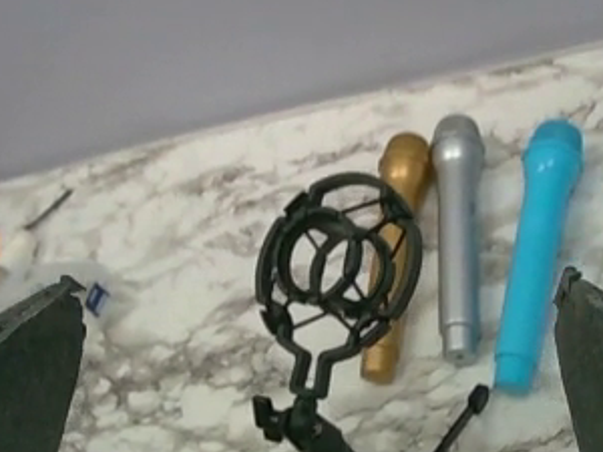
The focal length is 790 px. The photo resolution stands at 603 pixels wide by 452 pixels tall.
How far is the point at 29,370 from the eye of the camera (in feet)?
0.421

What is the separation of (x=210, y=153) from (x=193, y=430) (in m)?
0.344

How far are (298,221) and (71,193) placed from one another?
0.625m

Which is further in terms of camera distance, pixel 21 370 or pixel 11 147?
pixel 11 147

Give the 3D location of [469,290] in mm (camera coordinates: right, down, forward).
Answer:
(130, 49, 604)

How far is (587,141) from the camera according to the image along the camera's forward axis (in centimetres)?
67.1

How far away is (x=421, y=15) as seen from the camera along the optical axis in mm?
765

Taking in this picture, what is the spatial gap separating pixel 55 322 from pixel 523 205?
1.741 ft

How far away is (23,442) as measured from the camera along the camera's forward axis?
0.413ft

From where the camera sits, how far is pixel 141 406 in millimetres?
715

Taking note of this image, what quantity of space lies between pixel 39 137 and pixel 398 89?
0.469 m

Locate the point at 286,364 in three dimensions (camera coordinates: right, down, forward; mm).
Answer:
(-12, 116, 671)

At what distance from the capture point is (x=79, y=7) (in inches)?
32.68

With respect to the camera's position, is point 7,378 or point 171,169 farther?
point 171,169

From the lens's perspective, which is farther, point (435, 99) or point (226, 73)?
point (226, 73)

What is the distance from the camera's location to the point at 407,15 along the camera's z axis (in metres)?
0.768

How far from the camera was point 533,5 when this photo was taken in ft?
2.399

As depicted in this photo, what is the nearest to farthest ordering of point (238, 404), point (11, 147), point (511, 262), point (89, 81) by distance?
1. point (511, 262)
2. point (238, 404)
3. point (89, 81)
4. point (11, 147)

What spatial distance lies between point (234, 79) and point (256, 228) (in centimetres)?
18.6

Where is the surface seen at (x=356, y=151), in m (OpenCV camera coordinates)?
(0.057, -0.075, 0.796)

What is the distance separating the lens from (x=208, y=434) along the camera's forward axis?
0.664m

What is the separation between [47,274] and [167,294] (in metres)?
0.192

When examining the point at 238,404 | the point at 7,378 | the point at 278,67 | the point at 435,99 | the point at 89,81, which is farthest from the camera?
the point at 89,81
